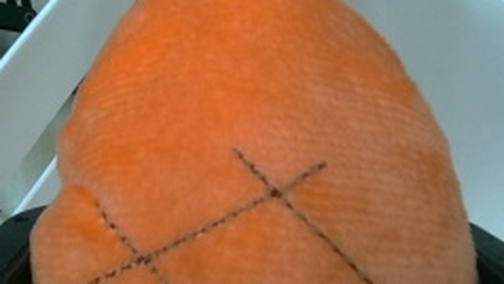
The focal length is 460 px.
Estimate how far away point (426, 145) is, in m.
0.063
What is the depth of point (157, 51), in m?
0.065
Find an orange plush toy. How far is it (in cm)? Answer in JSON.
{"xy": [248, 219], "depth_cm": 5.6}
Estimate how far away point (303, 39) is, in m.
0.062
